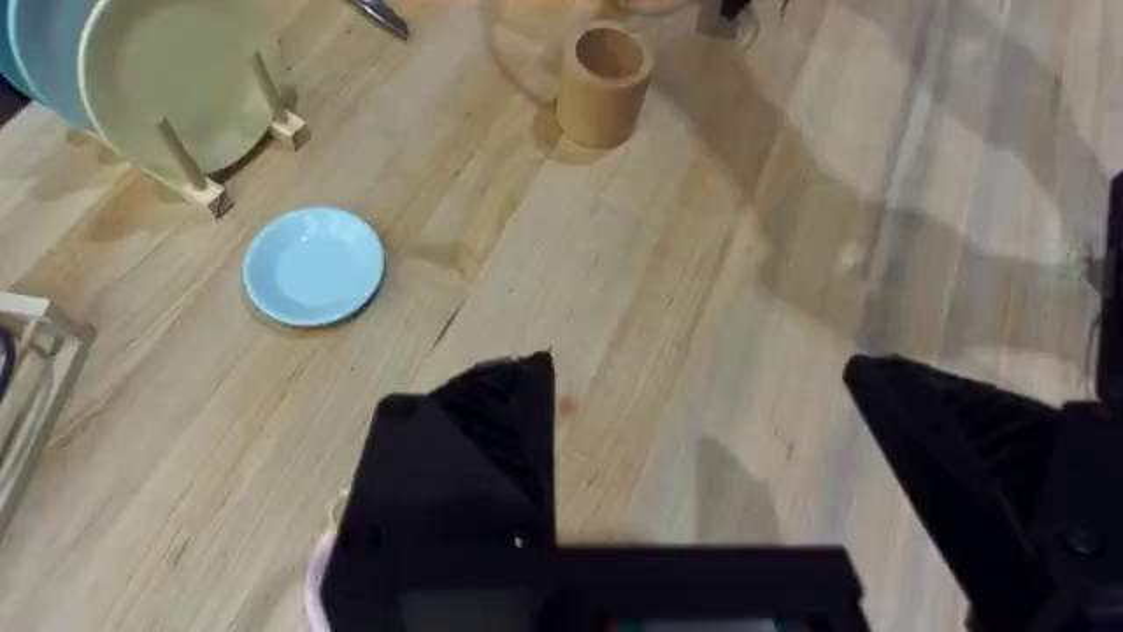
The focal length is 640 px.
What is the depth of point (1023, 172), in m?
0.471
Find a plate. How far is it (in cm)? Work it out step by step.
Location: (313, 265)
Edge pixels: (244, 266), (383, 266)
Size in the image = 383 - 244 = 139 px
Actual size ~ 7.7 cm
Depth = focal length * actual size / size in the image = 640 * 7.7 / 139 = 35.5 cm
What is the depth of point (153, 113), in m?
0.336
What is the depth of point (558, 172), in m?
0.428
